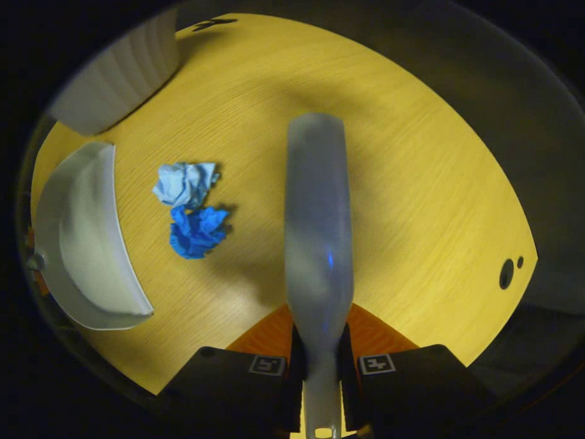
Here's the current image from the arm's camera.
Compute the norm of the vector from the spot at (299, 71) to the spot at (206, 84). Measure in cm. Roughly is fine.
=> It's about 9cm.
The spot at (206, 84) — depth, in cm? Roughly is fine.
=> Depth: 14cm.
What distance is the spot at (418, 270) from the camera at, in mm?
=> Estimated at 144mm.
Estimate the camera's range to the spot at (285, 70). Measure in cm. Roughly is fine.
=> Roughly 15cm from the viewpoint.
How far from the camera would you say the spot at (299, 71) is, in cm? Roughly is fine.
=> Its depth is about 15cm.
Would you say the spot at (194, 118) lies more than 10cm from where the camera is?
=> Yes.
